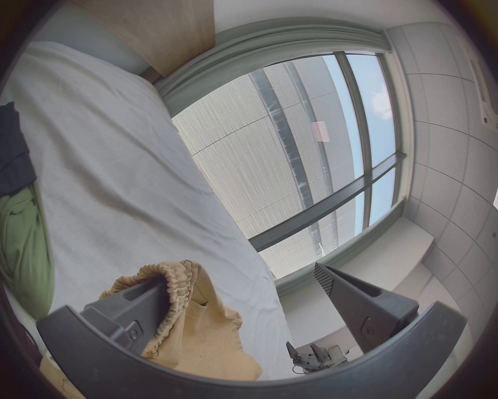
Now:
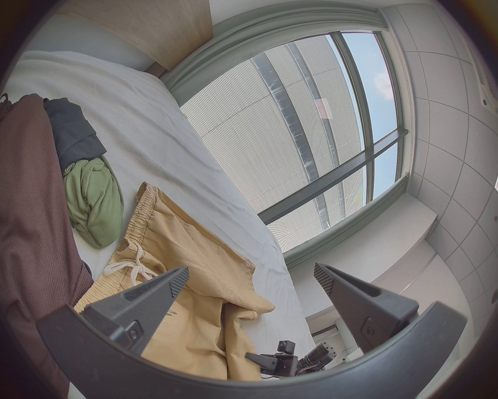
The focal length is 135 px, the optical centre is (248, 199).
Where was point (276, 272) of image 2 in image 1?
[267, 311]
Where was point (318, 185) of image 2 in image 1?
[313, 212]
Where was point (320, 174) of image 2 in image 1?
[315, 200]
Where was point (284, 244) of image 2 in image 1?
[276, 271]
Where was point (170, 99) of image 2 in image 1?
[160, 107]
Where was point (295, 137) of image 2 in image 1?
[290, 159]
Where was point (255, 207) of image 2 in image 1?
[247, 233]
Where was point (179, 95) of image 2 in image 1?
[172, 104]
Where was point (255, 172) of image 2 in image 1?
[248, 195]
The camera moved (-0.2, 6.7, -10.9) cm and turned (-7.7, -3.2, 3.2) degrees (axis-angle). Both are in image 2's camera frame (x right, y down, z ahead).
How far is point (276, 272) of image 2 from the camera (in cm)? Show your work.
In image 1: (267, 311)
Lens distortion: too large to triangulate
Estimated depth ~ 84.2 cm
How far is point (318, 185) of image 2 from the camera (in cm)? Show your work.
In image 1: (313, 212)
Lens distortion: small
With the camera's turn undone = (313, 212) rotated by (7.7, 3.2, -3.2) degrees = (323, 190)
Shift in x = 323 - 318 = 5 px, too small to triangulate
Estimated depth ~ 142.4 cm
